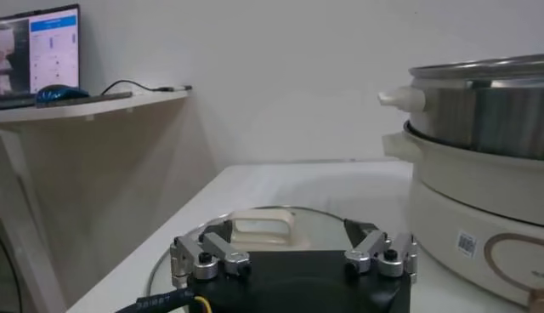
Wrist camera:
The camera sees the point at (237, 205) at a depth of 52.5 centimeters.
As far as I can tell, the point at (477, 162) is 24.7 centimeters from the camera.
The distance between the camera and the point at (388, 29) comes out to 59.8 centimeters.
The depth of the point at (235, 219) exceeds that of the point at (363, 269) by 18.7 centimeters.
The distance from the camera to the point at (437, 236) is 30.7 centimeters.
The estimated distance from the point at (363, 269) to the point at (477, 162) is 17.5 centimeters.
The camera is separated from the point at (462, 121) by 25.1 centimeters.
